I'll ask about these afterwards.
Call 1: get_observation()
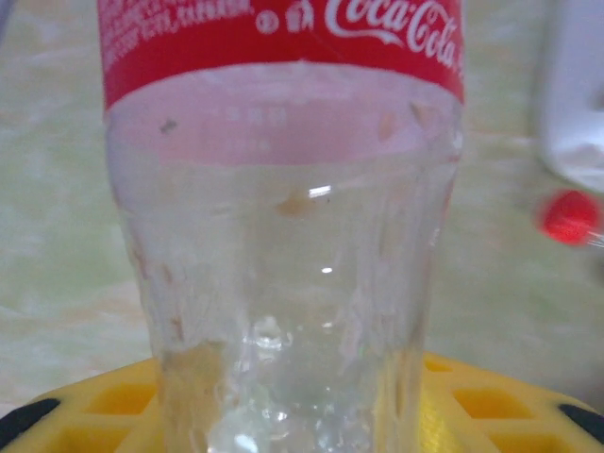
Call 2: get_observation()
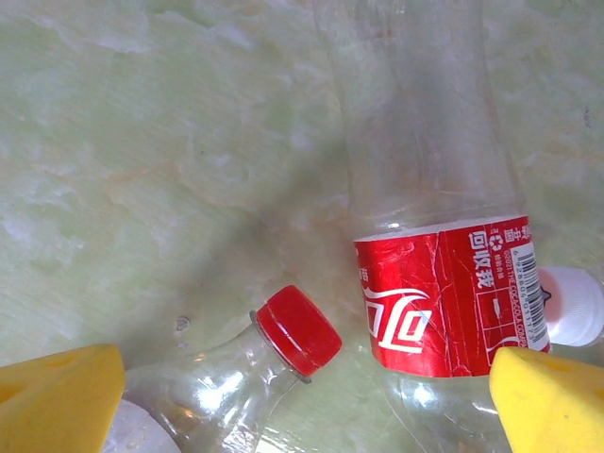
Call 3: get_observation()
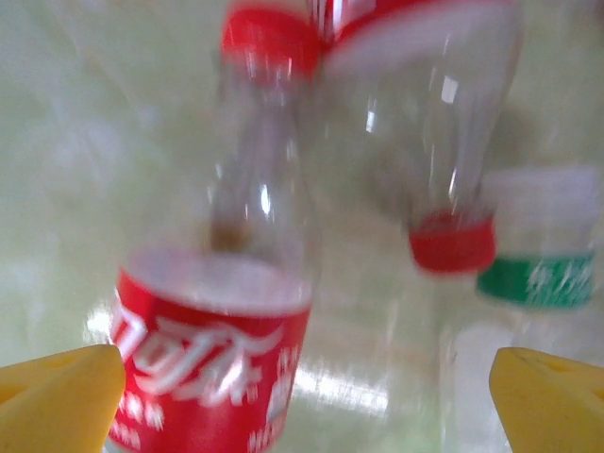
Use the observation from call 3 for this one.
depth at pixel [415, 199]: 16.5 cm.
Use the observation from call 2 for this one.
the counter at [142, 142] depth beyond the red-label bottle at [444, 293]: 4.5 cm.
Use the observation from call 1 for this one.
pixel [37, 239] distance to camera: 21.2 cm.
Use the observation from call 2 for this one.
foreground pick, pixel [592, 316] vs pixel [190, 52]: Pixel [592, 316].
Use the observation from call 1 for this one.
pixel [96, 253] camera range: 21.5 cm.
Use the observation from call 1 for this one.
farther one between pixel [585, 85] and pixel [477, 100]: Pixel [477, 100].
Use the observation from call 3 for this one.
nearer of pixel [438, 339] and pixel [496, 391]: Pixel [496, 391].
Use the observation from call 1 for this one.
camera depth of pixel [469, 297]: 23.3 cm.
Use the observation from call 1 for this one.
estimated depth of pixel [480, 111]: 25.2 cm.
